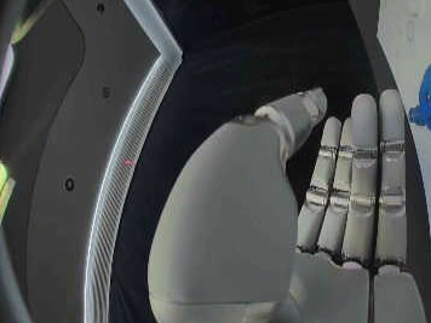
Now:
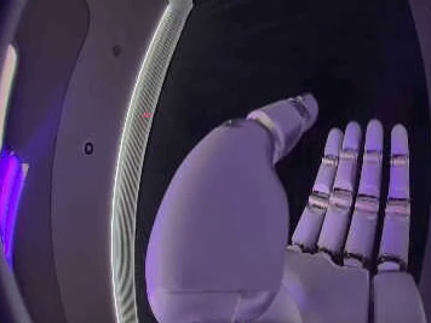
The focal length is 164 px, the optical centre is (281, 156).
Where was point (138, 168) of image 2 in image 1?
[117, 215]
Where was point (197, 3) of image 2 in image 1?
[186, 59]
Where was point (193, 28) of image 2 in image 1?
[180, 83]
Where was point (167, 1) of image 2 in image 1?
[158, 53]
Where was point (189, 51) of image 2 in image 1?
[175, 105]
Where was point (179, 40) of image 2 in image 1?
[166, 93]
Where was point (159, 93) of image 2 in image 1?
[143, 143]
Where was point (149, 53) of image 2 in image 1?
[136, 101]
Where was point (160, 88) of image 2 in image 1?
[144, 138]
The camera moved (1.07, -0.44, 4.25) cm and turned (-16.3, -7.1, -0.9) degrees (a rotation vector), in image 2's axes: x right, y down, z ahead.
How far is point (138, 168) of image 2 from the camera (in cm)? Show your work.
In image 1: (117, 215)
Lens distortion: too large to triangulate
Depth ≈ 114.8 cm
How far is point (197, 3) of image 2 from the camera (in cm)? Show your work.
In image 1: (186, 59)
Lens distortion: too large to triangulate
Depth ≈ 131.9 cm
